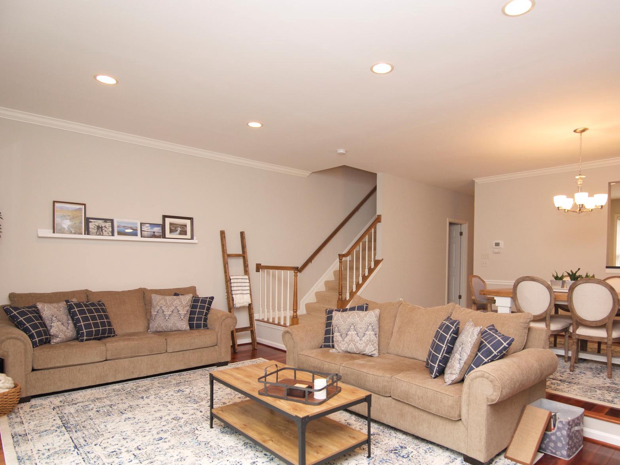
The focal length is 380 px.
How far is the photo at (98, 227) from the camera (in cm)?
470.2
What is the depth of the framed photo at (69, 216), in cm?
449.4
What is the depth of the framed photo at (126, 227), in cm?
489.9
